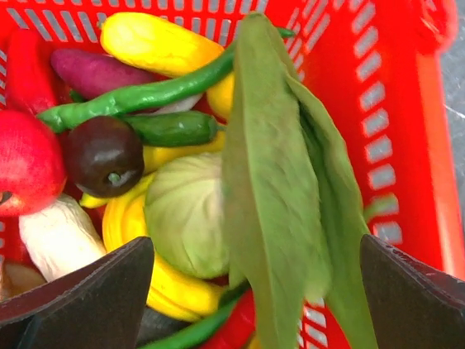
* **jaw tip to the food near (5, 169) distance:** 19.8cm
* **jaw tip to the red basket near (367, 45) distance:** 13.7cm
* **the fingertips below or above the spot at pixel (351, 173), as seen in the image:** below
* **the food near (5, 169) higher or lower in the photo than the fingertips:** higher
